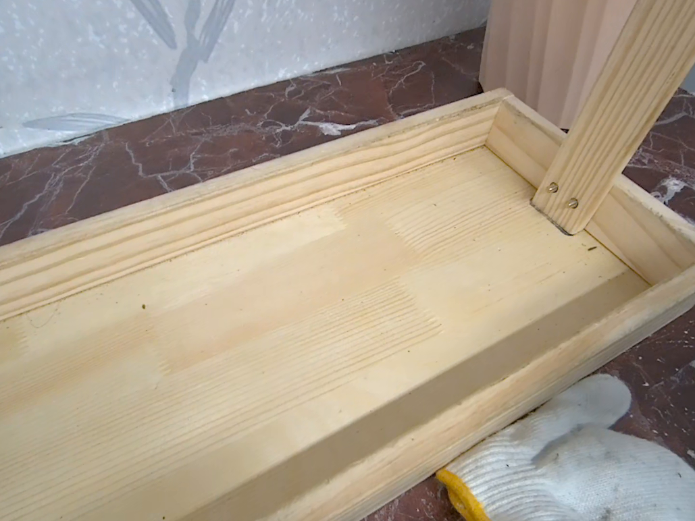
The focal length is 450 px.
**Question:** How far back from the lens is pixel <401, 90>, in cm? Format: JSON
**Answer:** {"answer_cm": 55.9}

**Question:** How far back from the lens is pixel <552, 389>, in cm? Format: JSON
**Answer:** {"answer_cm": 29.6}

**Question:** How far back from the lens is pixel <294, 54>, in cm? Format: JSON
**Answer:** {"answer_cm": 58.1}

